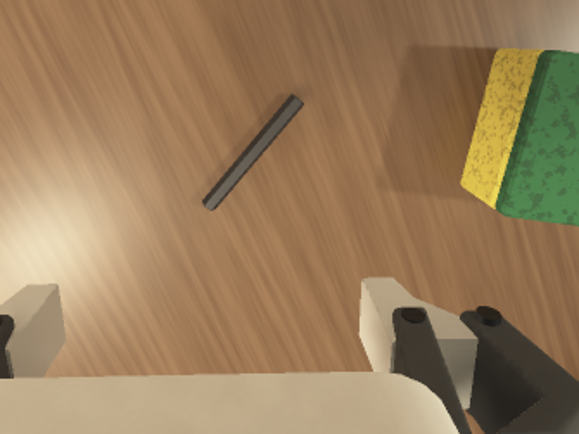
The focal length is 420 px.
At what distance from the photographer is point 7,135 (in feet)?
0.531

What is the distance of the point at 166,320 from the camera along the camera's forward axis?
20.3 cm

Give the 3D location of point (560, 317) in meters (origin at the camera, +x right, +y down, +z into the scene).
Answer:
(0.124, 0.044, 0.219)

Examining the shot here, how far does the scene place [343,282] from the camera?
0.202 meters

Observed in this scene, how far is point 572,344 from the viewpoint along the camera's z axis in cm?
22.6

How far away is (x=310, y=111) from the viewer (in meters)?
0.169

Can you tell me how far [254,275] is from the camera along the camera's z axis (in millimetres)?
197

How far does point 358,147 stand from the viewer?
177mm

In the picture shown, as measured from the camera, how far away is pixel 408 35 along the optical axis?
0.161 meters

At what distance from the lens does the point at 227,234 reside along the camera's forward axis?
0.617 ft
